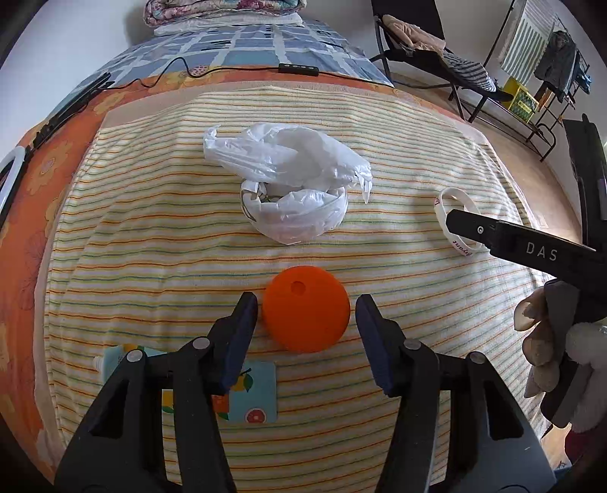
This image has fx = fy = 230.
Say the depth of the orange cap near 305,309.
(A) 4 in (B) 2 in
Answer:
A
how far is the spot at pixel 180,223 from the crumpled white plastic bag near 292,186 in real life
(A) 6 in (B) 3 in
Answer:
B
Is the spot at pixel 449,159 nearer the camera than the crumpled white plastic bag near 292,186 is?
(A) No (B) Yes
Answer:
A
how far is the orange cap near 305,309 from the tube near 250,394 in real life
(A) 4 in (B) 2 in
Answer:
B
